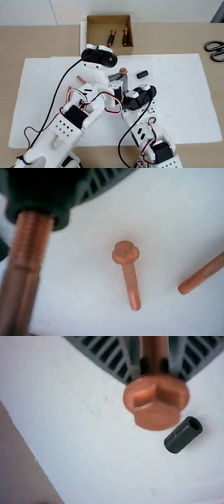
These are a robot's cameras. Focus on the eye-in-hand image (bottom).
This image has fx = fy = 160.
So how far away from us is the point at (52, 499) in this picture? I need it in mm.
224 mm

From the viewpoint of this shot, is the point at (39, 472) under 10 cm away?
no

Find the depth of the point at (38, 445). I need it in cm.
24.3 cm

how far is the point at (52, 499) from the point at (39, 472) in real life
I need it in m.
0.042 m

